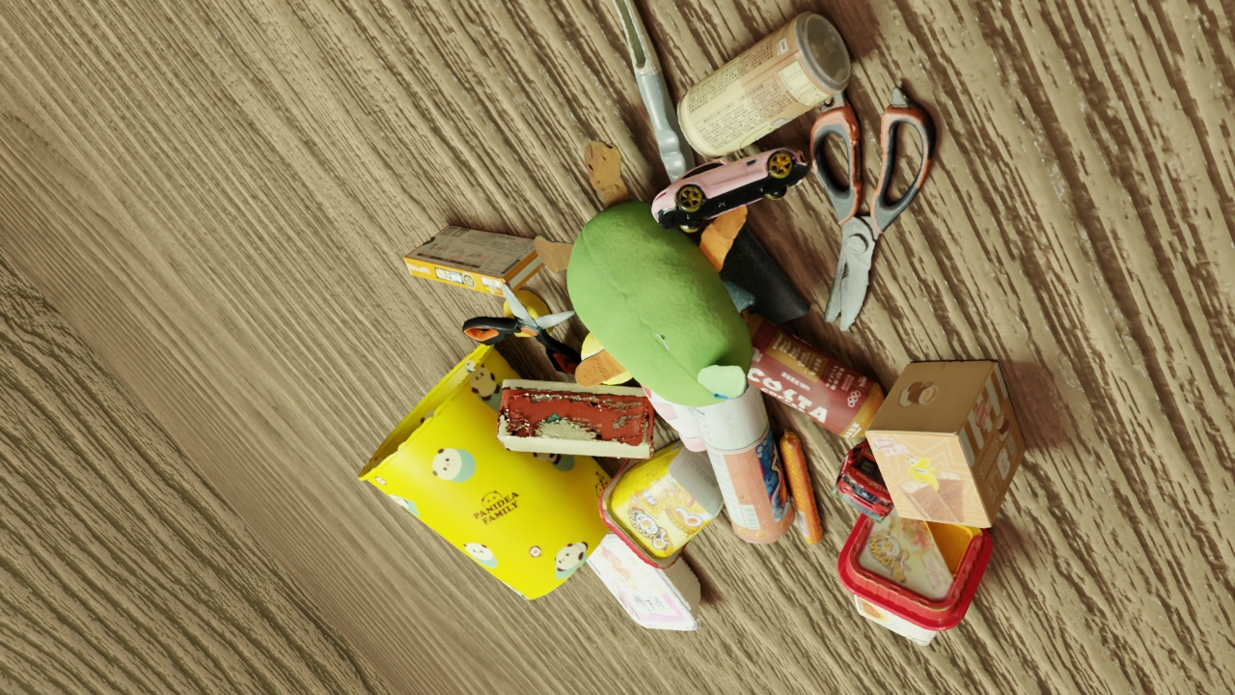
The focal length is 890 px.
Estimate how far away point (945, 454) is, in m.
0.672
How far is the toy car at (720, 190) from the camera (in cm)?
67.2
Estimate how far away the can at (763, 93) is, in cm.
62.6
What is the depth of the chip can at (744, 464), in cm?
88.6
